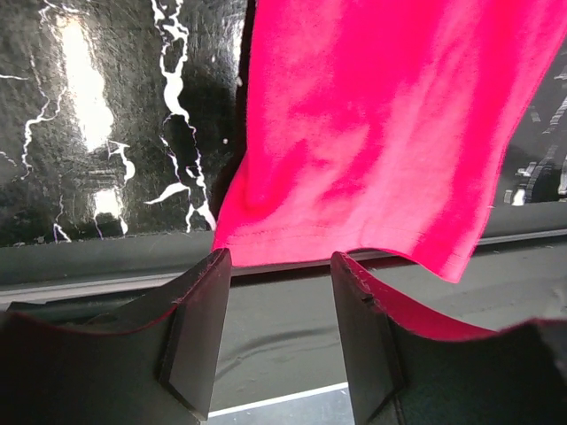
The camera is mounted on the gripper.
the surface at (52,317) distance from the surface at (425,299): 0.261 metres
which nearer the surface at (52,317) or the surface at (369,330): The surface at (369,330)
farther object (the surface at (74,18) | the surface at (300,213)): The surface at (300,213)
the surface at (217,229) distance from lens: 0.184 metres
camera depth of the surface at (425,299): 0.278 metres
the surface at (383,260) camera distance: 0.253 metres
the surface at (383,260) ↔ the surface at (74,18) distance: 0.225 metres
